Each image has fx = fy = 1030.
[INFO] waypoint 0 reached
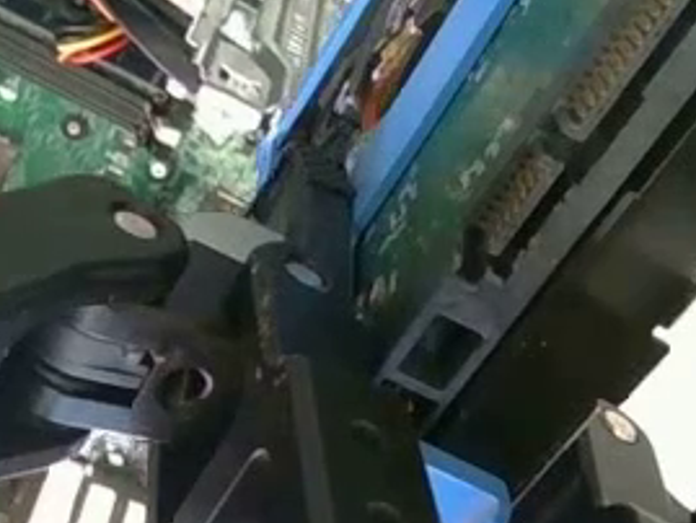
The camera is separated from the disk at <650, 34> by 10.5 centimeters.
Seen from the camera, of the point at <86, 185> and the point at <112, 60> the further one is the point at <112, 60>.
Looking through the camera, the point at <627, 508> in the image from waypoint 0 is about 9.9 centimeters away.
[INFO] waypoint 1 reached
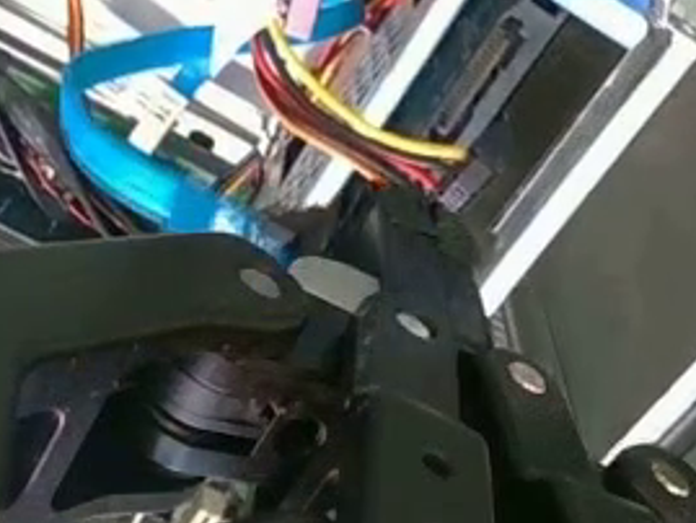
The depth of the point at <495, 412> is 11.8 centimeters.
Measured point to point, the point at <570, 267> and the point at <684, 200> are 6.0 centimeters apart.
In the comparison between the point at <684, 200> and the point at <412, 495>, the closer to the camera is the point at <412, 495>.
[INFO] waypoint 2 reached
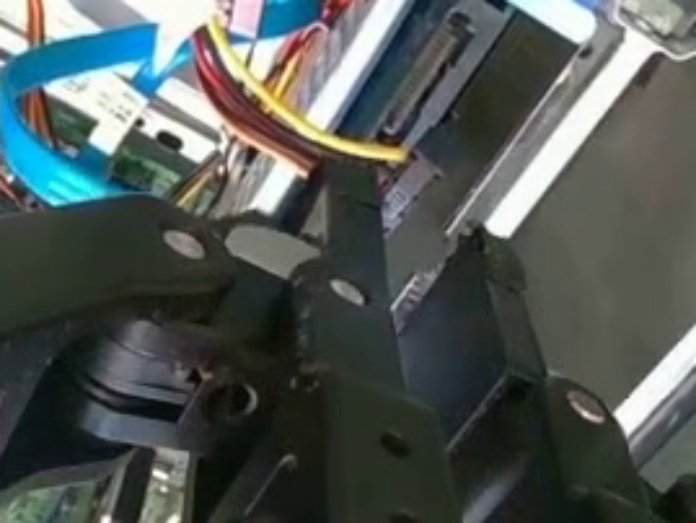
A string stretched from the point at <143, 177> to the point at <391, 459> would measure 26.8 centimeters.
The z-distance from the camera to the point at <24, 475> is 9.8 centimeters.
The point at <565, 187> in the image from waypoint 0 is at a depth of 11.1 centimeters.
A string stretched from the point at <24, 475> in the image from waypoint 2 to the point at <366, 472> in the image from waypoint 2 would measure 3.6 centimeters.
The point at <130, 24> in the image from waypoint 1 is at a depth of 33.9 centimeters.
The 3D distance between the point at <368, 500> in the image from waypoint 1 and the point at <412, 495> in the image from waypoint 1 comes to 0.5 centimeters.
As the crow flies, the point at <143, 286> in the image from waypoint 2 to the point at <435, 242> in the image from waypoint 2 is 10.0 centimeters.
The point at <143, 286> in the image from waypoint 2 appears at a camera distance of 10.4 centimeters.
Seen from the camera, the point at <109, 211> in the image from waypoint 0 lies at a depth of 11.0 centimeters.
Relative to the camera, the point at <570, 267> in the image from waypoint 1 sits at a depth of 32.7 centimeters.
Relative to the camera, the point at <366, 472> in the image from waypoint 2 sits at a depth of 8.4 centimeters.
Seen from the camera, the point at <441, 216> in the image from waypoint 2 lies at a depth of 19.5 centimeters.
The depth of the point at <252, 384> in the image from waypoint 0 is 10.5 centimeters.
